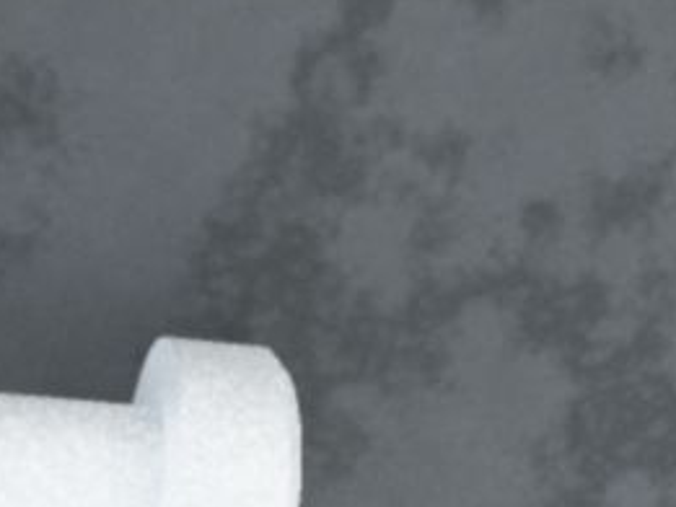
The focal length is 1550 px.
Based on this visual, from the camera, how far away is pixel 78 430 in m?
0.19

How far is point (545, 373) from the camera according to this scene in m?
0.23

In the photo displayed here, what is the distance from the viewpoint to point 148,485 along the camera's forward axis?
0.19 meters

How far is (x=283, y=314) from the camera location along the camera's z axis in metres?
0.22

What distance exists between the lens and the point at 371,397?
0.23m

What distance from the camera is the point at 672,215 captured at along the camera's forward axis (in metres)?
0.23

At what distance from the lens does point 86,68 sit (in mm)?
200

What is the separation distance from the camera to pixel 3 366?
213 mm
